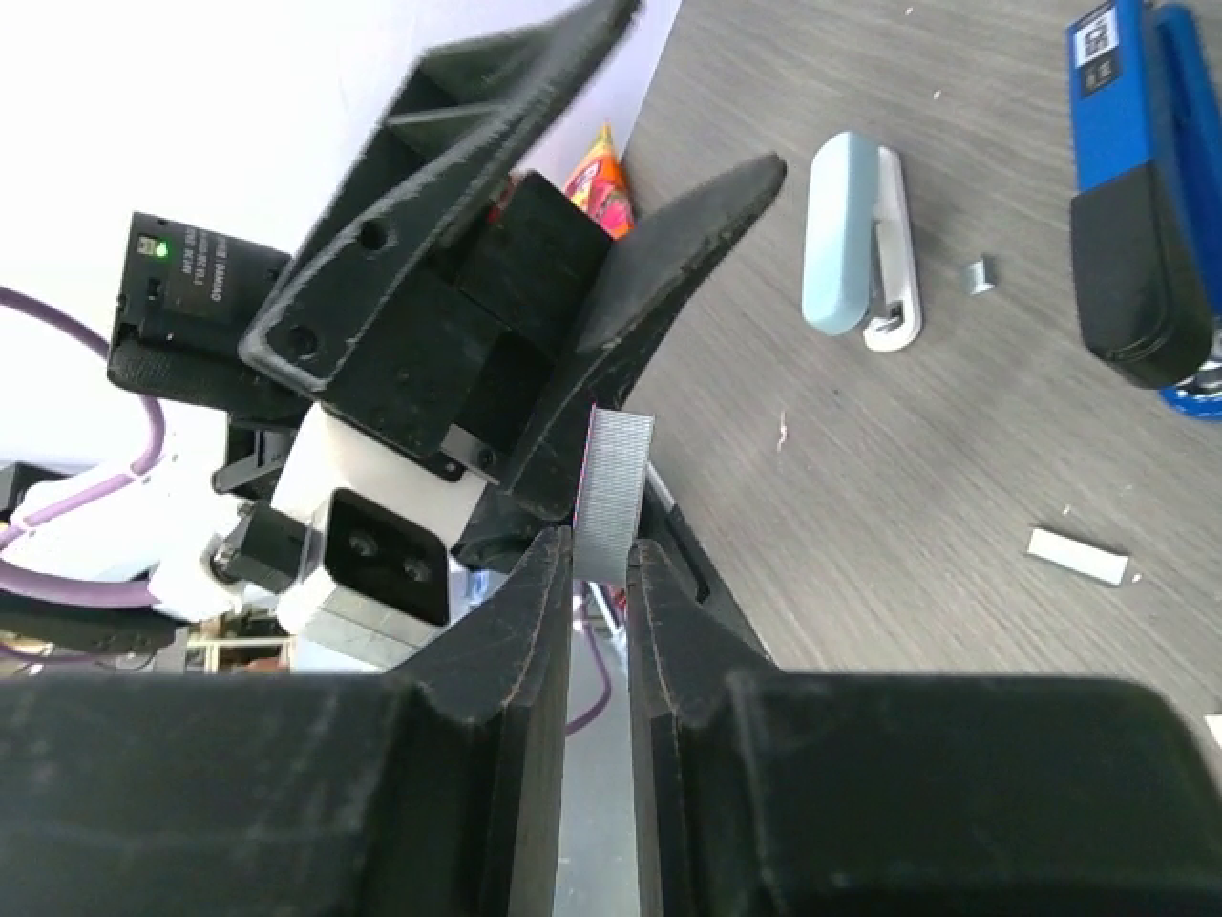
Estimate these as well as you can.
Q1. How far from the camera would you say the staples is? Give it in centimetres.
A1. 15.3

Q2. The staples: how long? Give it in centimetres.
A2. 3.5

Q3. What gripper opening do I need for the staples? Give it in centimetres.
A3. 1.2

Q4. the stapler or the table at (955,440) nearer to camera
A4. stapler

